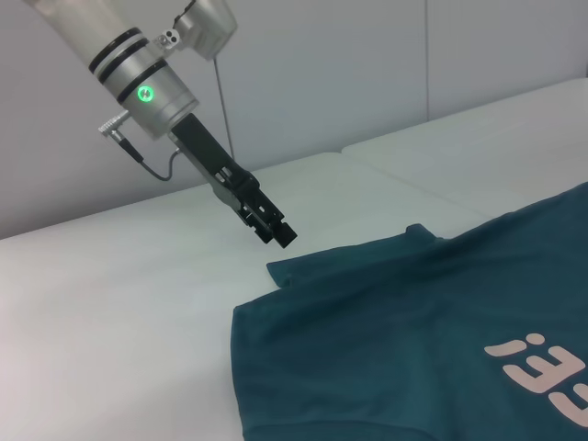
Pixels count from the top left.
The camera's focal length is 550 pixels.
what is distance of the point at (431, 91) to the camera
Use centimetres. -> approx. 103.8 cm
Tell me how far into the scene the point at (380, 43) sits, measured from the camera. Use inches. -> approx. 37.6 in
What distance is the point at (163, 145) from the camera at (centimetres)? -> approx. 86.5 cm
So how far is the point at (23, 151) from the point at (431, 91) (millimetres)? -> approx. 694 mm
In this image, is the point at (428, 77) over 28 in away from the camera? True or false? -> true
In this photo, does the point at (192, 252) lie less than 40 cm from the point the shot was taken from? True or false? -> false
